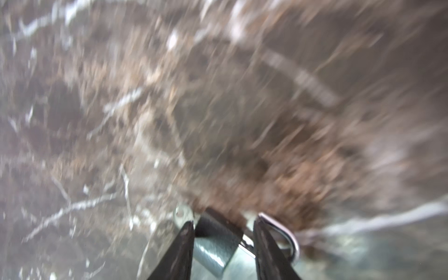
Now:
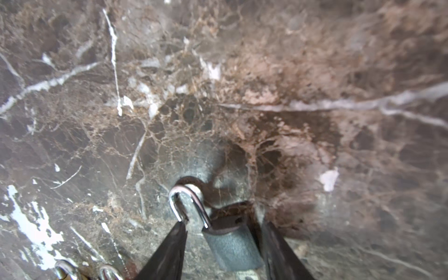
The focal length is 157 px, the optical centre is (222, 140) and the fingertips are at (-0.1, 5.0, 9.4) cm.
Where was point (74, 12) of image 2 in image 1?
[104, 165]
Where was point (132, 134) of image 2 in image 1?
[140, 242]
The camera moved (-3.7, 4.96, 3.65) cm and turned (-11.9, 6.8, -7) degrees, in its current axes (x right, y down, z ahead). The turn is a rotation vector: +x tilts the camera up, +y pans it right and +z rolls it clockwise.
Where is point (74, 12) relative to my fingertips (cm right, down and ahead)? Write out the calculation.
Match in image 1: (104, 165)
Lens distortion: small, but non-square pixels can throw off triangulation
Depth ≈ 9.3 cm
Right of the camera ≈ -8.8 cm
Down from the camera ≈ -7.2 cm
From the fingertips = (right, down, depth) - fingertips = (-8.8, -7.2, 9.3) - (-0.1, 5.0, 9.4) = (-8.7, -12.2, -0.1) cm
Between the fingers? no
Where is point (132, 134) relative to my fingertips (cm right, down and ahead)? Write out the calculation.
Match in image 1: (140, 242)
Lens distortion: small, but non-square pixels can throw off triangulation
Depth ≈ 10.7 cm
Right of the camera = (x - centre x) · depth / focal length = (132 - 222) · 10.7 / 157 = -6.1 cm
Down from the camera = (y - centre y) · depth / focal length = (134 - 140) · 10.7 / 157 = -0.4 cm
From the fingertips = (right, down, depth) - fingertips = (-6.1, -0.4, 10.7) - (-0.1, 5.0, 9.4) = (-6.0, -5.4, 1.3) cm
Between the fingers? no
